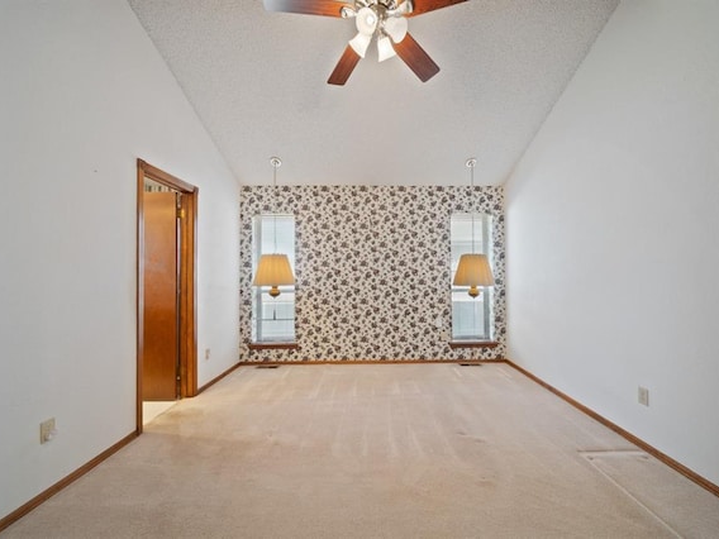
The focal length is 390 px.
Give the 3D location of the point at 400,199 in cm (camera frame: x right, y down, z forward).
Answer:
(57, -97, 538)

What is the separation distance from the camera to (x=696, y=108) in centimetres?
222

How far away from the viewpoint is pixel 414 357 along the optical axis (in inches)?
209

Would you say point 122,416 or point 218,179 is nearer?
point 122,416

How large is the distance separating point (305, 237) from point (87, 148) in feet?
9.85

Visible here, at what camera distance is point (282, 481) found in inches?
90.0

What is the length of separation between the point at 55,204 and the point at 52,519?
165 centimetres

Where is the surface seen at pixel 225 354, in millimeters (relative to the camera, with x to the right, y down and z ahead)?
(-1630, 1047, 4857)

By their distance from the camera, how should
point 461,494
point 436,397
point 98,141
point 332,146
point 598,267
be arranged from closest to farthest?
point 461,494
point 98,141
point 598,267
point 436,397
point 332,146

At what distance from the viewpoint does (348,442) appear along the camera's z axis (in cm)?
281

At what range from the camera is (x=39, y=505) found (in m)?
2.12

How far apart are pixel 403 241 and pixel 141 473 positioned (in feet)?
12.7

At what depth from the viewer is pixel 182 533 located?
186cm

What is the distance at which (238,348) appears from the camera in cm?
531

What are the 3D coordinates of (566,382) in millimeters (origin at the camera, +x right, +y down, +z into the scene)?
(1995, 1089, 3691)

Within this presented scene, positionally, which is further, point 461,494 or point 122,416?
point 122,416

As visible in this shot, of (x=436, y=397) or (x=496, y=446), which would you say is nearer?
(x=496, y=446)

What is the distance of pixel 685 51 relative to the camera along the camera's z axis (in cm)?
230

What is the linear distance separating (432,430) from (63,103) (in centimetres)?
326

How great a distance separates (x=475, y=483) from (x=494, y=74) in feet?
11.0

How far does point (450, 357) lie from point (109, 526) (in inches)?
164

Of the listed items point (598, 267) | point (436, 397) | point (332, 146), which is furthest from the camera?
point (332, 146)

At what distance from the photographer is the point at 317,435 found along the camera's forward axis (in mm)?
2936
